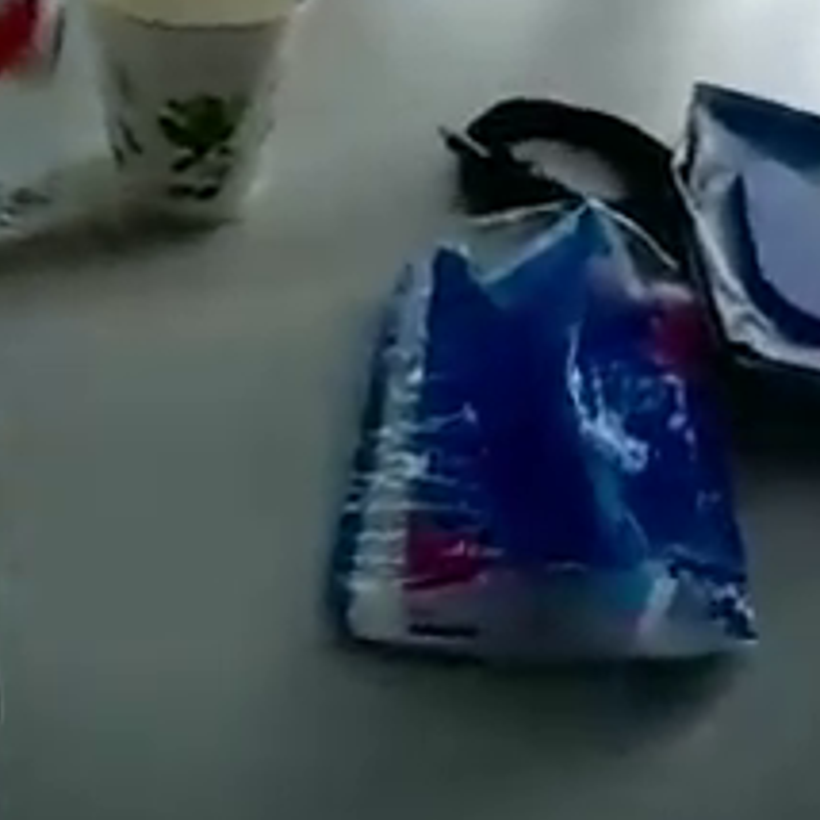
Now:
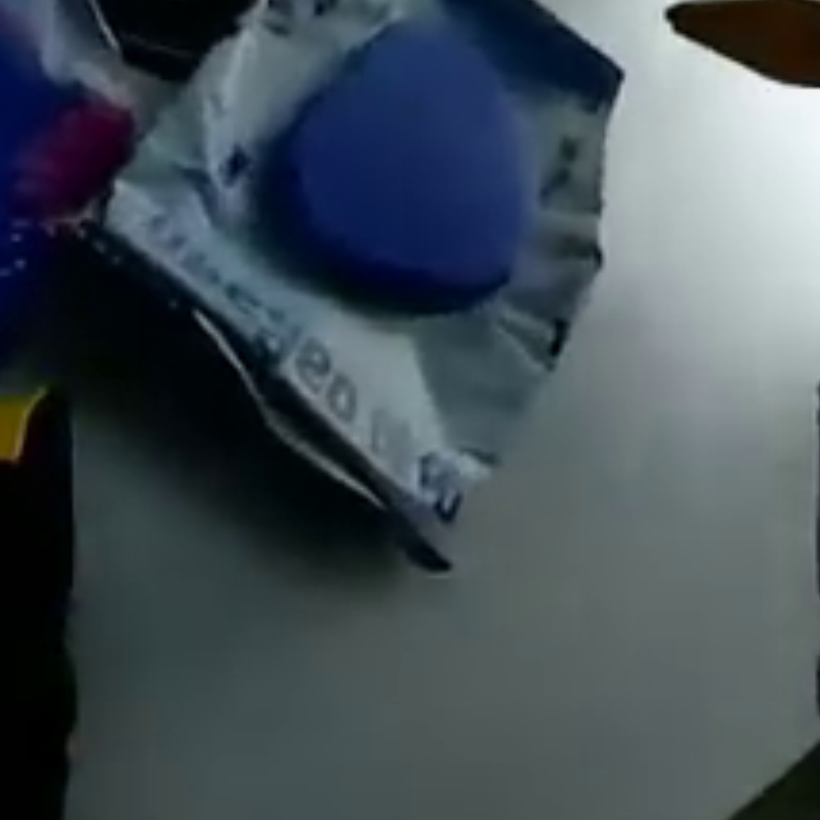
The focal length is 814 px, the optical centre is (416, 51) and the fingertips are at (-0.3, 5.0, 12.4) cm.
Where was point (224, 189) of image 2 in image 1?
[759, 316]
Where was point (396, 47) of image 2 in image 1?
[753, 183]
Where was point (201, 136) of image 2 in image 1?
[731, 292]
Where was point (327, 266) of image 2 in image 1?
out of view
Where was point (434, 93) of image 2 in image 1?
[789, 201]
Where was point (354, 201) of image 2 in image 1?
[808, 289]
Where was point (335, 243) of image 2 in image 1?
out of view
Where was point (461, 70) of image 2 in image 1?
[785, 179]
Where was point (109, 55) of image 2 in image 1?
[669, 272]
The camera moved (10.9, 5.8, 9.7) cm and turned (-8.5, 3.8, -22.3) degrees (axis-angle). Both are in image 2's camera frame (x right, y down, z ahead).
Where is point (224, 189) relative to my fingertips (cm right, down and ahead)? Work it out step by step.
Same point in image 1: (759, 316)
Lens distortion: too large to triangulate
Depth ≈ 17.7 cm
Right of the camera ≈ -4.3 cm
Down from the camera ≈ 3.1 cm
From the fingertips = (right, down, depth) - fingertips = (-4.3, 3.1, 17.7) - (-0.3, 5.0, 12.4) = (-4.0, -1.9, 5.3) cm
If I closed now, would that point be between the fingertips? no
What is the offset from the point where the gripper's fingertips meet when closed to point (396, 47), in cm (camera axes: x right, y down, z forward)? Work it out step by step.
Same point in image 1: (753, 183)
Lens distortion: too large to triangulate
Depth ≈ 25.3 cm
Right of the camera = (x - centre x) · depth / focal length = (396 - 416) · 25.3 / 814 = -0.6 cm
Down from the camera = (y - centre y) · depth / focal length = (47 - 51) · 25.3 / 814 = -0.1 cm
From the fingertips = (right, down, depth) - fingertips = (-0.6, -0.1, 25.3) - (-0.3, 5.0, 12.4) = (-0.3, -5.1, 12.9) cm
If I closed now, would that point be between the fingertips? no
